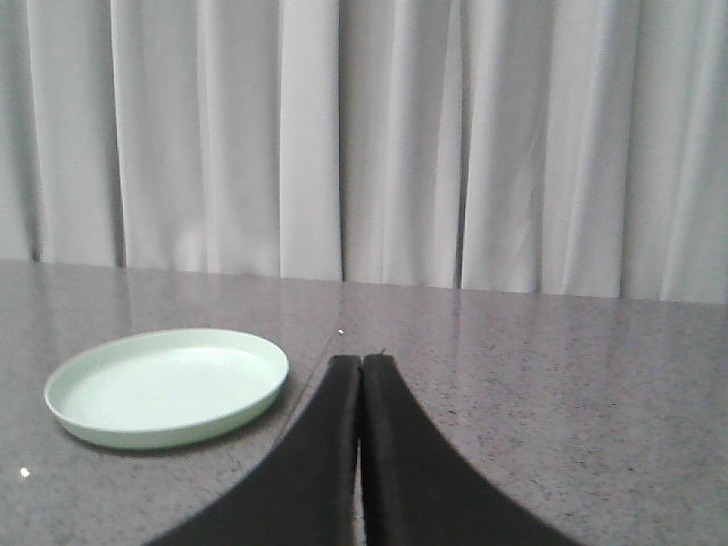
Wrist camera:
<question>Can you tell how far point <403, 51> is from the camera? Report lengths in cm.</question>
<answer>71.9</answer>
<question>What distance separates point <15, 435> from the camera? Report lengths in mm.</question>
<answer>400</answer>
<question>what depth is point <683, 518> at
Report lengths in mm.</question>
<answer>334</answer>
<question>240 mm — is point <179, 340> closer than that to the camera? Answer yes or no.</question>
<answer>no</answer>
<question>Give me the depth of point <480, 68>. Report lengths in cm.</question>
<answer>71.3</answer>
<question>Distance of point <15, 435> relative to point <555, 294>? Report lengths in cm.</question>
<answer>65.5</answer>
